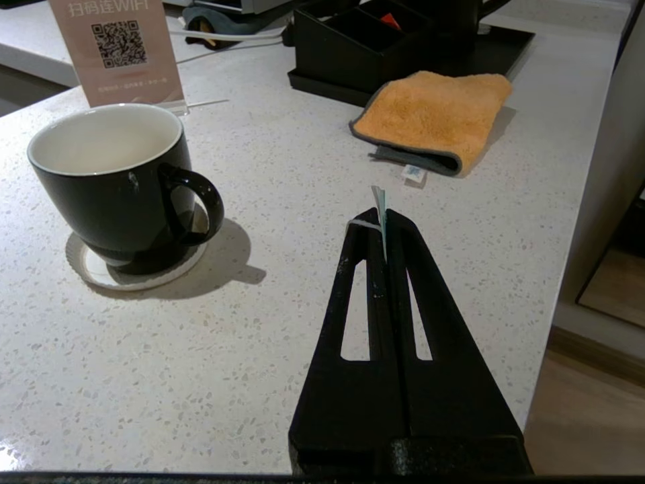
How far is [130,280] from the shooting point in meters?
0.320

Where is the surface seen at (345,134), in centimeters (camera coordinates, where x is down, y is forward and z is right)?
(-11.8, 47.5, 2.5)

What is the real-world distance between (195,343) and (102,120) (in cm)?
16.8

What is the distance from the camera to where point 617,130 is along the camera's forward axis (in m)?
0.823

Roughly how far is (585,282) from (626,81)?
0.498 m

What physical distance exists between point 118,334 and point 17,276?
104 mm

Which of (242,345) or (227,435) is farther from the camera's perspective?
(242,345)

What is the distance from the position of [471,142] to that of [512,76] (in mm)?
235

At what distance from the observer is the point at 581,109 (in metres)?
0.520

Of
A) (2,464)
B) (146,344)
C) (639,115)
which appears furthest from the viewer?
(639,115)

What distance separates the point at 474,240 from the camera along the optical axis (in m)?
0.353

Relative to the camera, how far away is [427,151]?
424 mm

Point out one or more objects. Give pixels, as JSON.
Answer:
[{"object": "tea bag", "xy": [379, 206]}]

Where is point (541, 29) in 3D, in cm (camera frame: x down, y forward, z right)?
(-37.1, 73.7, 38.2)

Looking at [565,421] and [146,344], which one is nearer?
[146,344]

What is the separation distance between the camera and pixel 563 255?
1.115 ft

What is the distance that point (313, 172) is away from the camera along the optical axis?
0.422 m

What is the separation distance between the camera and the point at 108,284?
31.5cm
